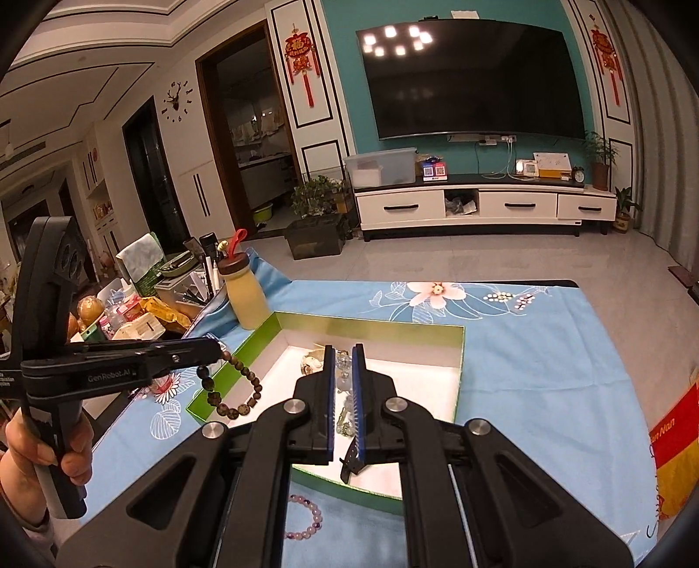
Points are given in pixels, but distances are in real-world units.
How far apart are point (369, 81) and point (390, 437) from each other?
2.140m

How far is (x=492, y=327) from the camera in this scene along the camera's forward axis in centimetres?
37.3

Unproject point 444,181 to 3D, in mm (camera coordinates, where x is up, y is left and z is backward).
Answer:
(673, -651, -1597)

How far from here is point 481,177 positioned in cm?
161.8

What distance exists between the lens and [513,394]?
262mm

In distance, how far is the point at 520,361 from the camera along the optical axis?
29.9 cm

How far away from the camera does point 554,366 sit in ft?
0.890

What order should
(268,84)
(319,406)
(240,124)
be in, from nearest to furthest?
(319,406) → (268,84) → (240,124)

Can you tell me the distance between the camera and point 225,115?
7.374ft

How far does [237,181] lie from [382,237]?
1.731 meters

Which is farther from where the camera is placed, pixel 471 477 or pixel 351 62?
pixel 351 62

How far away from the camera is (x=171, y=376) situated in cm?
41.1

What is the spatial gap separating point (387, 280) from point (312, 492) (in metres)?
1.310

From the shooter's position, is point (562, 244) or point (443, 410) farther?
point (562, 244)

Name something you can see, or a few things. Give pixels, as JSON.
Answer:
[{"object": "dark brown bead bracelet", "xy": [231, 393]}]

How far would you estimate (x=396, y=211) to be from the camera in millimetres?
1776

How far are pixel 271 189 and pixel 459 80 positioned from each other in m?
2.715

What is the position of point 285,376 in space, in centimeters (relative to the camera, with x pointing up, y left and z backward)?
(-13.7, 8.9, -37.6)
